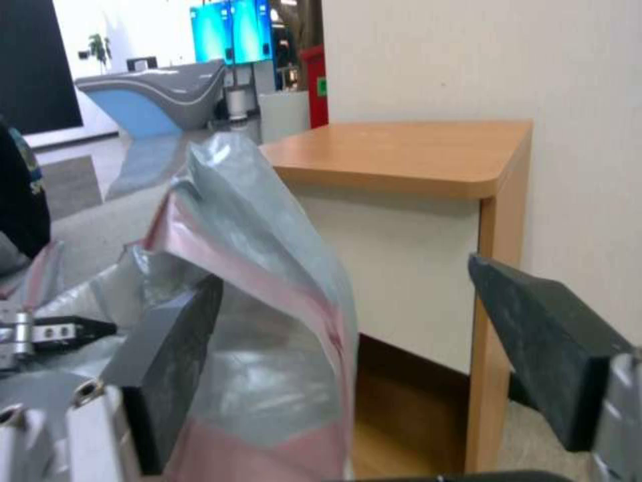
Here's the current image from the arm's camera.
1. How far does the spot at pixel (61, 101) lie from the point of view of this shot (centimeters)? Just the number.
391.3
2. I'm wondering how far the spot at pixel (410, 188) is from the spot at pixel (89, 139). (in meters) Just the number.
5.067
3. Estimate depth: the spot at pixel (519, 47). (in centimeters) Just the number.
56.3
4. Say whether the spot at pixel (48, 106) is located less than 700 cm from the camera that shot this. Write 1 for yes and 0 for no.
1
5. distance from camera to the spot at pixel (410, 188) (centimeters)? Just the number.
34.0
